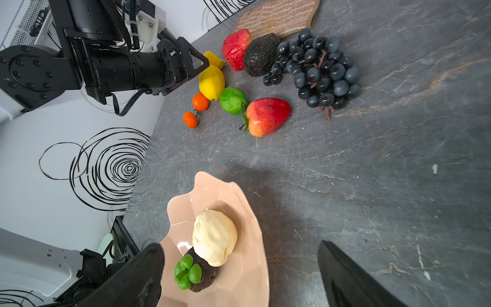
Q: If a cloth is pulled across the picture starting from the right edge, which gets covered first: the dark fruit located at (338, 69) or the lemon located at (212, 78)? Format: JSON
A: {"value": "the dark fruit"}
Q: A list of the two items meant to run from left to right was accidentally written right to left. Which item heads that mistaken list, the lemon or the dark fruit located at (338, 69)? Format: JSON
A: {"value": "the dark fruit"}
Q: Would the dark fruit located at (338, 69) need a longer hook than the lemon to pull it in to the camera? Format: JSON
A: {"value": "no"}
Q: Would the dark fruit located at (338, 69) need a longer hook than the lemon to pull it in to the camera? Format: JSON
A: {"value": "no"}
